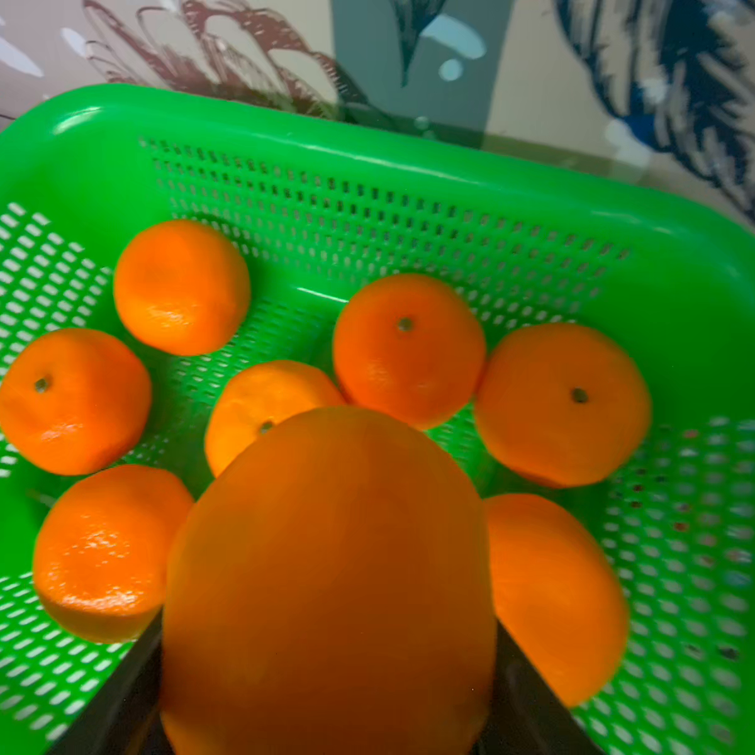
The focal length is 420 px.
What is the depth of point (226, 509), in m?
0.073
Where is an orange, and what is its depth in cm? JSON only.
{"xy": [329, 611], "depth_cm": 6.1}
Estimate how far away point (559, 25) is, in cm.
17.7
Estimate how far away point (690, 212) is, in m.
0.162
